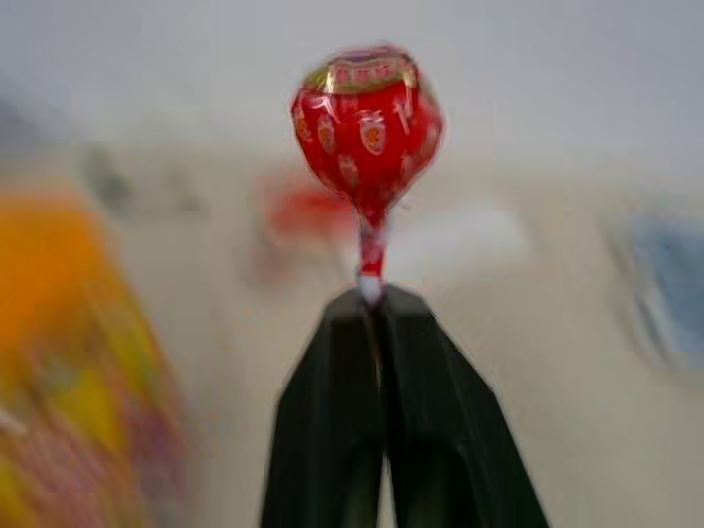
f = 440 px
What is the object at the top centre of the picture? A wrapped red lollipop
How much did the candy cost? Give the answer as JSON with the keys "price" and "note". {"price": null, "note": "The price can't be told from the photo."}
Find the distance between the red lollipop near [367, 117] and the camera. A rough figure will do. About 8 cm
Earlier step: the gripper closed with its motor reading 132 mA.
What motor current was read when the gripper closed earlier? 132 mA
Can you tell me which is farther away, the spot at [353, 109] or the spot at [637, 334]? The spot at [637, 334]
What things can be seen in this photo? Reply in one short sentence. A wrapped red lollipop, black gripper fingers, and blurry orange-yellow, red, white and blue items on a pale surface.
So is the spot at [303, 145] further from the camera than 6.2 cm, would you say? Return a boolean. True
